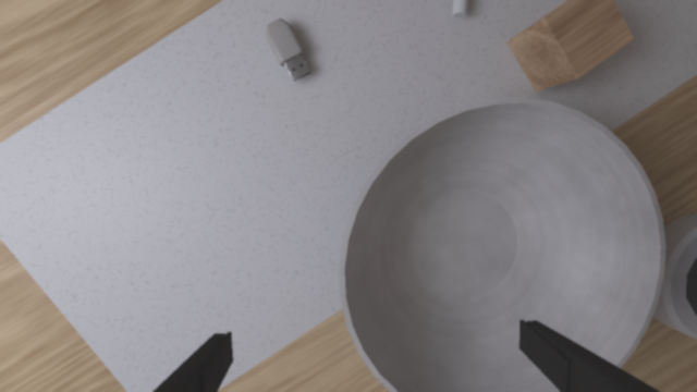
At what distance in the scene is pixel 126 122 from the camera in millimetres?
211

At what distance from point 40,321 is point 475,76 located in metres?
0.325

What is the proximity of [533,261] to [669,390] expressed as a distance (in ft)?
0.532

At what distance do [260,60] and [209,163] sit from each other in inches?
2.88

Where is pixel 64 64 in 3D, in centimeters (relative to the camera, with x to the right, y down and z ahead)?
(-17.1, -7.9, 20.5)

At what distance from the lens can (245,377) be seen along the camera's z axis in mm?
234

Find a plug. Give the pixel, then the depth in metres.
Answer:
(286, 48), 0.205 metres

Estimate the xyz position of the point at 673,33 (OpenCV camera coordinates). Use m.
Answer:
(0.224, -0.112, 0.234)

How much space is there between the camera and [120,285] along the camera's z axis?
221 millimetres

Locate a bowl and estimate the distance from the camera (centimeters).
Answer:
(499, 247), 23.6 centimeters

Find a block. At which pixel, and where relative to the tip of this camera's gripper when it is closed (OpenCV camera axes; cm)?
(570, 41), offset (11.4, -13.3, 7.8)

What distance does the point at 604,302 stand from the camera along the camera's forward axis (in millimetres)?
208

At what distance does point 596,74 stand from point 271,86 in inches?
8.64

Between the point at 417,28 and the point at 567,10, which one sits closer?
the point at 567,10

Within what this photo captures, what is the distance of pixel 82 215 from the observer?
0.214 m

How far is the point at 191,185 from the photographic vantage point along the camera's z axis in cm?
21.8

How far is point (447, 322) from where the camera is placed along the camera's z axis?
232 millimetres

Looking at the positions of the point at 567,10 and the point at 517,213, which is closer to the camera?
the point at 567,10

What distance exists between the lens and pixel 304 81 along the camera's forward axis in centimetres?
21.7
